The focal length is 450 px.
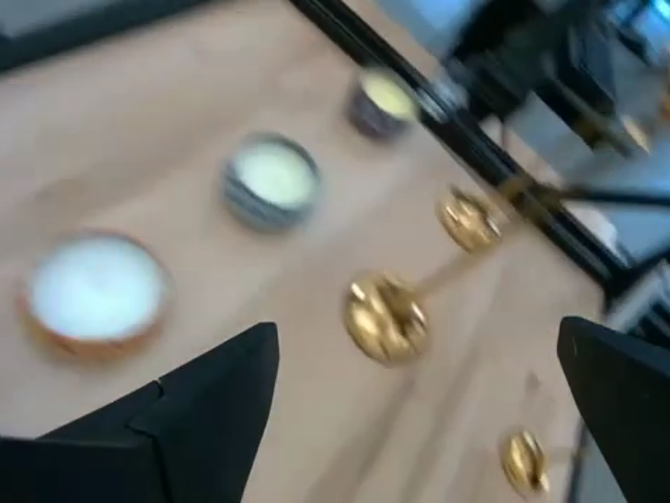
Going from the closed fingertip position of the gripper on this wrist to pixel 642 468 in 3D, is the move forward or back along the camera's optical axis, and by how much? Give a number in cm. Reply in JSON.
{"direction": "back", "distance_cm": 3.4}

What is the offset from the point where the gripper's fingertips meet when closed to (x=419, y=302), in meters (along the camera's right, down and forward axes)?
(0.043, 0.017, 0.219)

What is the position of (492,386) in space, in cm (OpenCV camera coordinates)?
(18.7, 16.0, 52.1)

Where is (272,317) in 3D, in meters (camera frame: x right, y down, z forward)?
(-0.038, 0.041, 0.284)

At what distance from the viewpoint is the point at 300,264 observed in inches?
12.22

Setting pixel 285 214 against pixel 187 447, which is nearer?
pixel 187 447

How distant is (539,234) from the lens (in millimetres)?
711

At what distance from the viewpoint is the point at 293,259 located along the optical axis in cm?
31.1

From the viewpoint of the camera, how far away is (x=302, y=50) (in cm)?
66.5

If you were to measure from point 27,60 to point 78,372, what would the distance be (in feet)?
1.242

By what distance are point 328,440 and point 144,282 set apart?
13.4cm

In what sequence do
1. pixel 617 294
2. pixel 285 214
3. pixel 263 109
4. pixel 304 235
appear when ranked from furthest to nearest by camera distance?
pixel 617 294, pixel 263 109, pixel 304 235, pixel 285 214

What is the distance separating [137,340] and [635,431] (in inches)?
8.20

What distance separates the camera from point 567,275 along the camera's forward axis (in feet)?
2.270

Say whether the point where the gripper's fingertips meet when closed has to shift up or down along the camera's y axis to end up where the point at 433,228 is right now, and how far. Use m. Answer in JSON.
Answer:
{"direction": "up", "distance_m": 0.040}

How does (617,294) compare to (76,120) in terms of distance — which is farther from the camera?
(617,294)

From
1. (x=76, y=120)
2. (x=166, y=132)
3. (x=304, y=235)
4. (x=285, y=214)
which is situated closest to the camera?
(x=285, y=214)

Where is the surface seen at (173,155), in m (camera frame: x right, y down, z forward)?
(-0.167, -0.100, 0.487)

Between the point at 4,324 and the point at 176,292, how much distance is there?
0.258 feet

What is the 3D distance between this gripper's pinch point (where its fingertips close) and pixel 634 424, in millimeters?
48

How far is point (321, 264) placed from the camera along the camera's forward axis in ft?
1.042

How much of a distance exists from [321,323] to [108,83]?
375 millimetres

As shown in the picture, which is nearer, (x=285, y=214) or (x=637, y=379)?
(x=637, y=379)

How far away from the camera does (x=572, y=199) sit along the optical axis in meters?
0.662

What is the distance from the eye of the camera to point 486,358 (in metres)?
0.538

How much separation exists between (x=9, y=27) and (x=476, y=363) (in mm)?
601

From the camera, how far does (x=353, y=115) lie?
1.287ft
